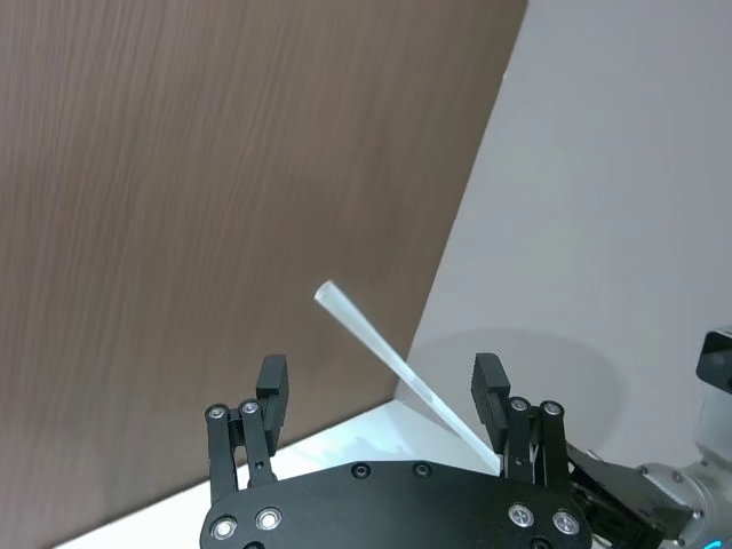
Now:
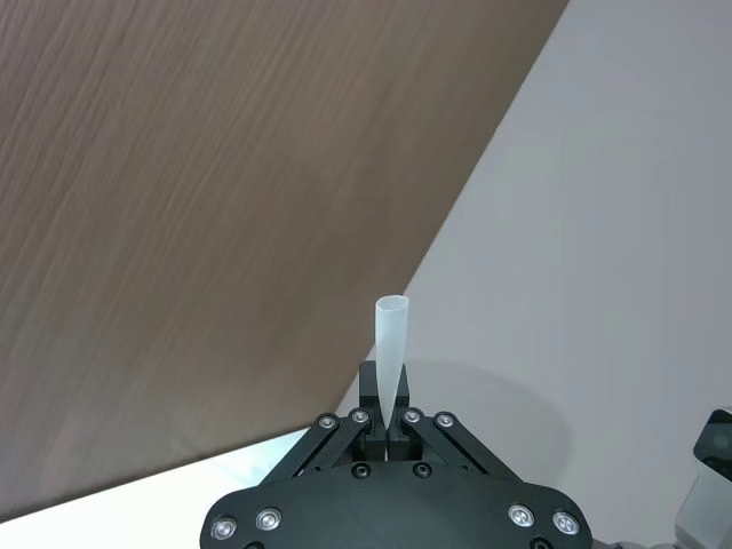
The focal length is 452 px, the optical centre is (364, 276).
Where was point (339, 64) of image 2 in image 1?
[322, 86]
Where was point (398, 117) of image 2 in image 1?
[391, 114]
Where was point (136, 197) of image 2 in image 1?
[176, 239]
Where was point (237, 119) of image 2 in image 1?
[243, 157]
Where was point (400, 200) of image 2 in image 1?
[412, 187]
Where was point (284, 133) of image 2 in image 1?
[287, 157]
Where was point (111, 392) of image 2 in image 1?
[190, 400]
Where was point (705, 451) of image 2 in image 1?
[707, 372]
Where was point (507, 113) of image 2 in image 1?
[504, 80]
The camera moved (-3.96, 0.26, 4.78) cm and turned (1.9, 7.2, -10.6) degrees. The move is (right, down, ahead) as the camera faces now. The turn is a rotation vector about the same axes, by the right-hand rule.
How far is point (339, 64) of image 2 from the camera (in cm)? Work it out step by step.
Same point in image 1: (322, 86)
Lens distortion: small
With the camera's turn undone = (322, 86) rotated by (-1.9, -7.2, 10.6) degrees = (300, 91)
Parallax in x = 300 - 339 = -39 px
Pixels from centre = 300 - 364 = -64 px
Depth = (focal length · move right - pixels from centre · move ahead) / parallax = (452 · (-3.96) - (-64) · 4.78) / (-39) = (-1789.92 - (-305.92)) / (-39) = -1484 / (-39) = 38.1 cm
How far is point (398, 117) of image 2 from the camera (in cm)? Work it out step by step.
Same point in image 1: (391, 114)
Lens distortion: small
With the camera's turn undone = (391, 114) rotated by (-1.9, -7.2, 10.6) degrees = (362, 134)
Parallax in x = 362 - 398 = -36 px
Pixels from centre = 362 - 364 = -2 px
Depth = (focal length · move right - pixels from centre · move ahead) / parallax = (452 · (-3.96) - (-2) · 4.78) / (-36) = (-1789.92 - (-9.56)) / (-36) = -1780.36 / (-36) = 49.5 cm
